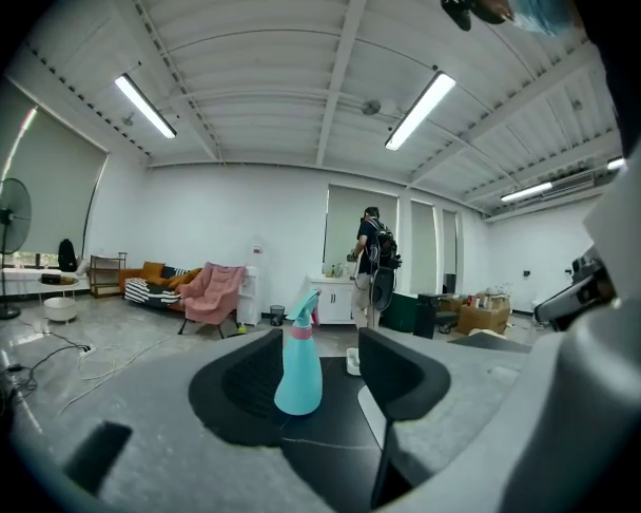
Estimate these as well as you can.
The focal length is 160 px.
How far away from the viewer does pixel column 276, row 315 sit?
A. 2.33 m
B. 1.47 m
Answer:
A
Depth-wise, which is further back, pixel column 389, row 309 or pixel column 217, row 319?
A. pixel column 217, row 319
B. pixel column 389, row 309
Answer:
B
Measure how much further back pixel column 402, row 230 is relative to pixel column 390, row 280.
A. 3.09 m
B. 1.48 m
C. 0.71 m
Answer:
B
